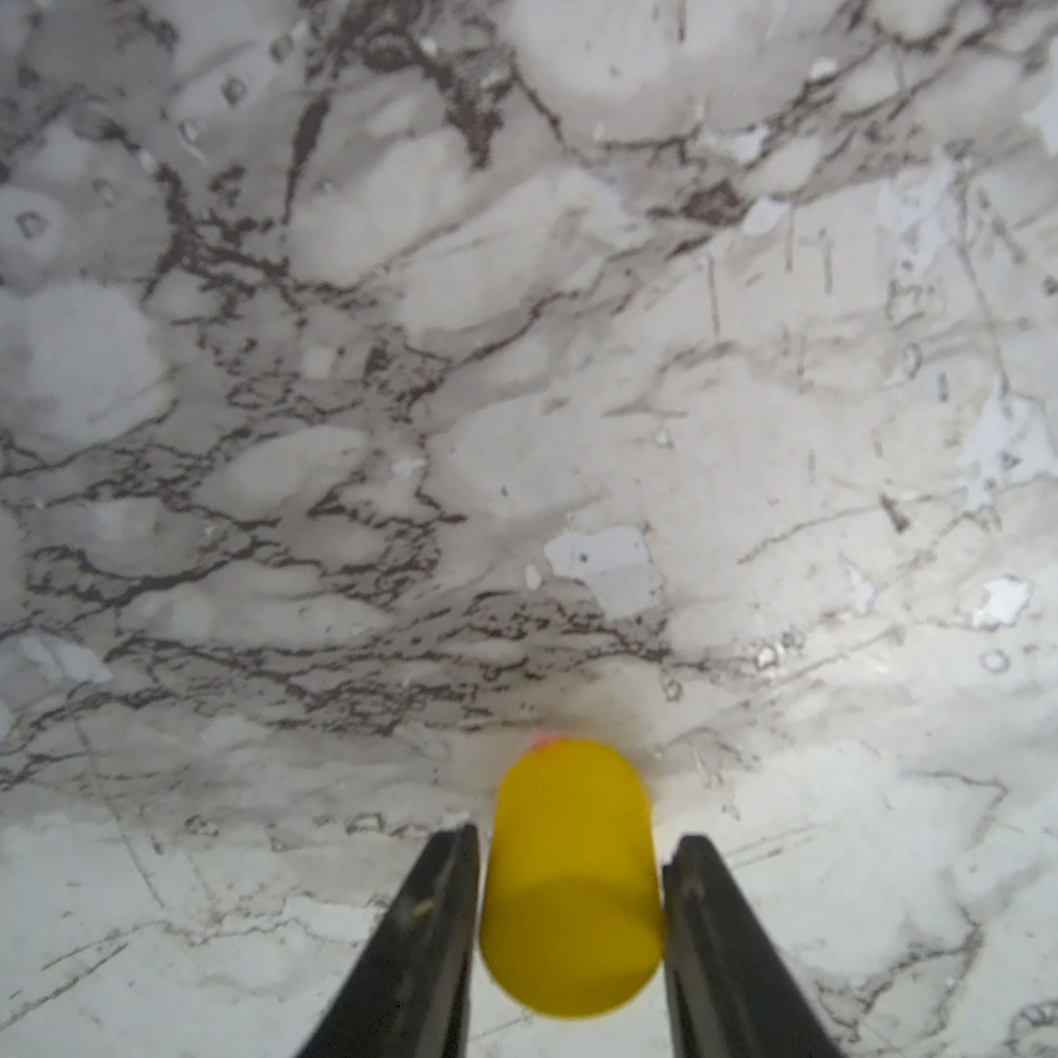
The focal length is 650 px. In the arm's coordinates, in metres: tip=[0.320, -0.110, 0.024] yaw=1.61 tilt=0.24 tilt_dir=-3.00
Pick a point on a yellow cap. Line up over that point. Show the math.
Yellow cap: pixel (570, 914)
Where the gripper would land: (563, 859)
Offset right in the image ~ 0.001 m
Offset up in the image ~ 0.003 m
Image right, in the arm's axes = (cos(yaw), sin(yaw)) = (cos(1.61), sin(1.61)) = (-0.039, 0.999)
Image up, in the arm's axes = (-sin(yaw), cos(yaw)) = (-0.999, -0.039)
Move = offset right * image right + offset up * image up = 0.001 * (-0.039, 0.999) + 0.003 * (-0.999, -0.039) = (-0.003, 0.001) m
Target = tip + move = (0.320, -0.110) + (-0.003, 0.001) = (0.317, -0.109) m
Length of the move = sqrt((-0.003)**2 + 0.001**2) = 0.003 m
Lined up before the move (within 0.02 m)? 0.003 < 0.02, so yes
